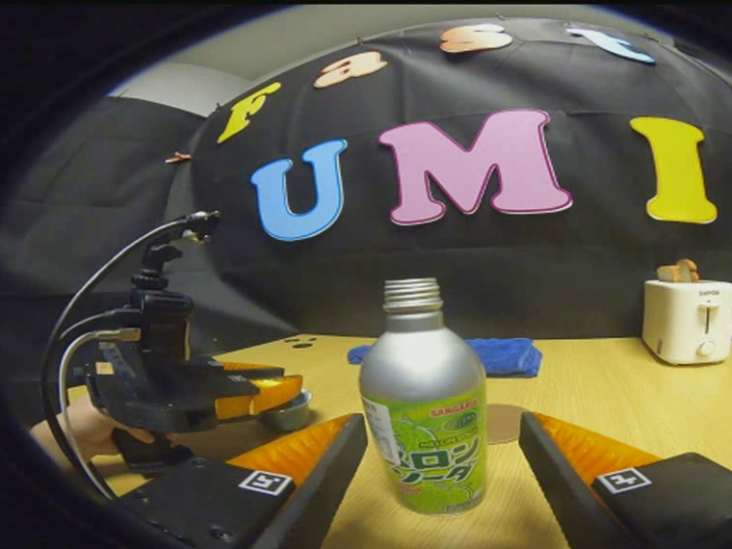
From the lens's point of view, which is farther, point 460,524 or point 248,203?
point 248,203

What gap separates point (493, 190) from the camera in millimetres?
550

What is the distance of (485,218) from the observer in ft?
1.867

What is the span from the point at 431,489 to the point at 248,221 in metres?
0.802

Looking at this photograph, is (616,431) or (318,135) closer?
(616,431)

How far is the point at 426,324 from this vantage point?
15.1cm

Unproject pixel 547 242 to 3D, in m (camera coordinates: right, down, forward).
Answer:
(0.349, -0.081, 0.523)

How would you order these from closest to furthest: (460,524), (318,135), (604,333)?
(460,524), (604,333), (318,135)

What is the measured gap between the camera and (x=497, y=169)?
21.18 inches

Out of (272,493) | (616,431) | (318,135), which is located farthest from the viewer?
(318,135)

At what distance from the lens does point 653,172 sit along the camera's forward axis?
0.378 meters

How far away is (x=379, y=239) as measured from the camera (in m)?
0.682

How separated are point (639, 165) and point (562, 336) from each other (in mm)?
461

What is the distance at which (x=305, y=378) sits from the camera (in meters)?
0.528

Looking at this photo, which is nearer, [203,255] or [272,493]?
[272,493]

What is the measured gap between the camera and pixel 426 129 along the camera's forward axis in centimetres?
58.6

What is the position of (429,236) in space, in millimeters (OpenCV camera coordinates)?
(129, -92, 631)

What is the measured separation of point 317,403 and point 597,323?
22.98 inches

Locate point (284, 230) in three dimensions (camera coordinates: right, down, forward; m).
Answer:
(-0.209, -0.126, 0.753)

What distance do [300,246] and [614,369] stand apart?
2.425 feet

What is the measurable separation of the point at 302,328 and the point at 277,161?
50.3 centimetres

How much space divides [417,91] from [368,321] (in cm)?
63.3

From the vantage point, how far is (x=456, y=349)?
148 millimetres
